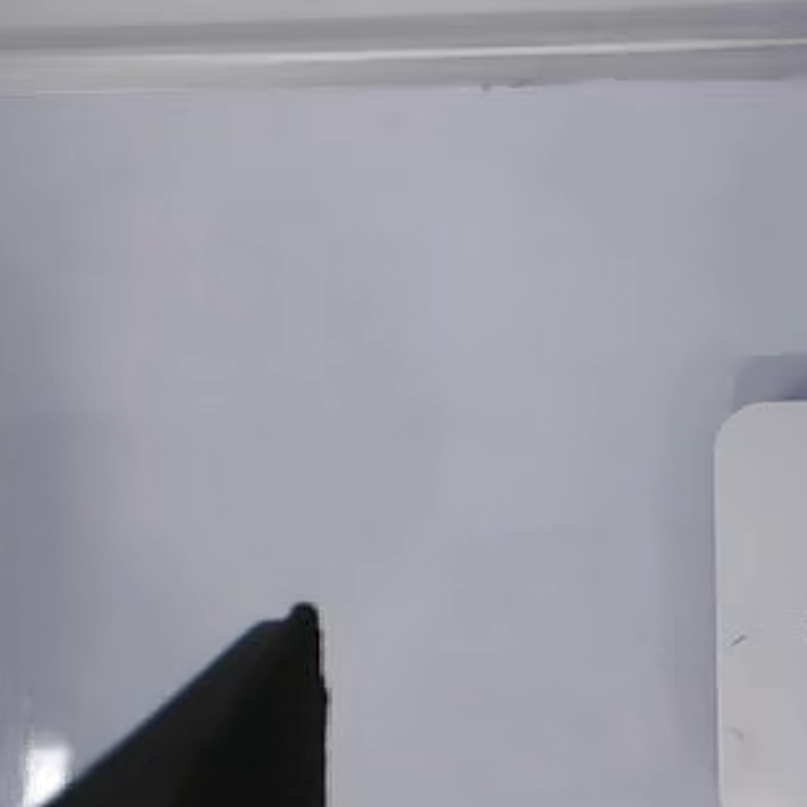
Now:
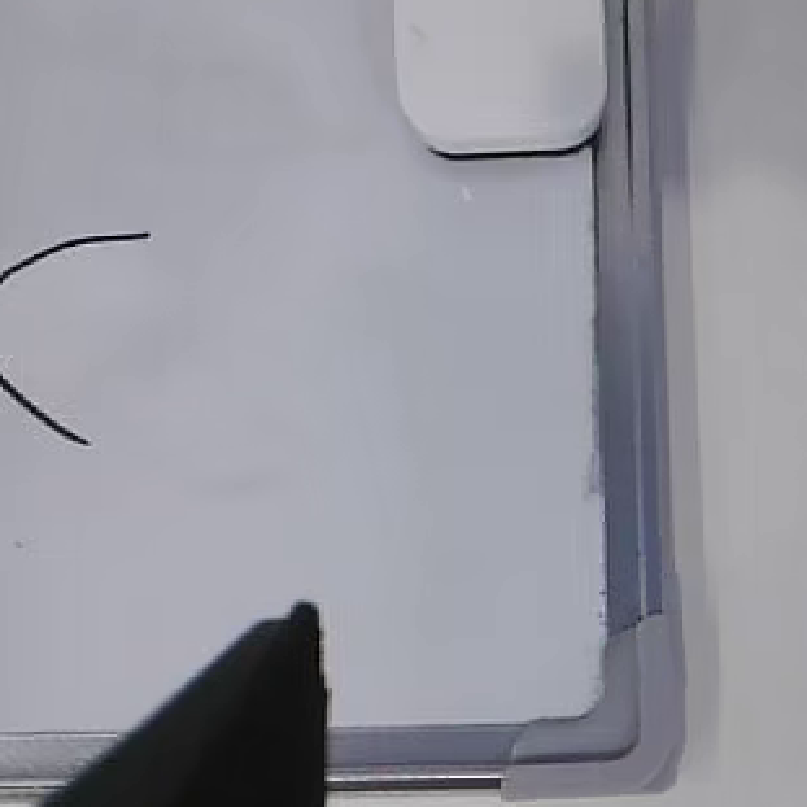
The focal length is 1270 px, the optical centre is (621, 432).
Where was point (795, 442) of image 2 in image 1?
out of view
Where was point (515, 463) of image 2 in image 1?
out of view
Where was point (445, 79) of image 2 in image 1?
[766, 792]
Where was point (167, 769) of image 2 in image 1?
on the gripper
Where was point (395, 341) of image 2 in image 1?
out of view
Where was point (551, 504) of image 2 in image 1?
out of view
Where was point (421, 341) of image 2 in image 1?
out of view
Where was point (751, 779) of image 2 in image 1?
out of view
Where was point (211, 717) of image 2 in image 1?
on the gripper
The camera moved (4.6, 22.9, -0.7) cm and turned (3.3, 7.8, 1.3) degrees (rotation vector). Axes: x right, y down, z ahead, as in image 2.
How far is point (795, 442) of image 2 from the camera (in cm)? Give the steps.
Same point in image 1: out of view, so can't triangulate
Estimated depth: about 38.3 cm
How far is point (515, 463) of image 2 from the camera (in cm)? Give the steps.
Same point in image 1: out of view, so can't triangulate
Estimated depth: about 37.2 cm
